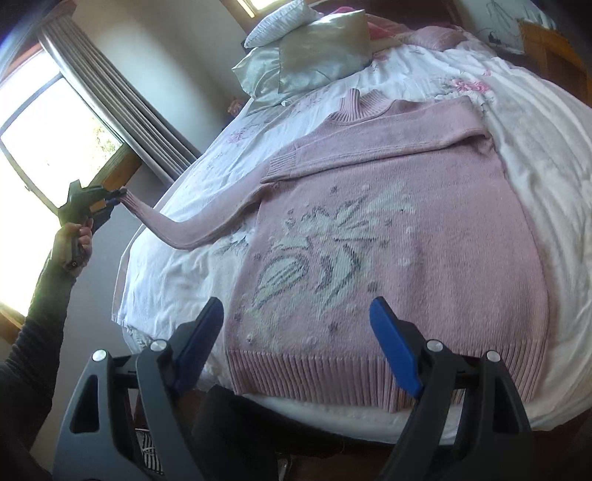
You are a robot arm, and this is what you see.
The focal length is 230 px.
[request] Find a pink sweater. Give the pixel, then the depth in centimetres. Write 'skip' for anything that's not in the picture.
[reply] (400, 236), 25.5 centimeters
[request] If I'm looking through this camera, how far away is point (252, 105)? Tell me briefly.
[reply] I'd estimate 100.6 centimeters.
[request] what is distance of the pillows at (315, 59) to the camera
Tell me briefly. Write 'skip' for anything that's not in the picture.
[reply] 74.0 centimeters from the camera.
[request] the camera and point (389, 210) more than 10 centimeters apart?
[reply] Yes.
